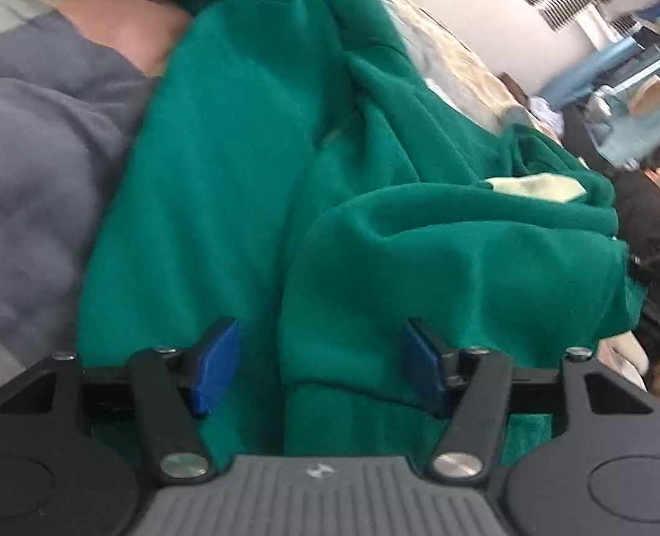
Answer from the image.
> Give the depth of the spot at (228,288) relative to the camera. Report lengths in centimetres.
19.0 cm
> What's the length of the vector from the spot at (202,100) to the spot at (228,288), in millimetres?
106 mm
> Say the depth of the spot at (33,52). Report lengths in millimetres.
189 mm
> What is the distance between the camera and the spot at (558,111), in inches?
90.4 in
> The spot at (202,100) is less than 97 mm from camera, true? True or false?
False
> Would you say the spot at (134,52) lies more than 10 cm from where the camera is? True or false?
True
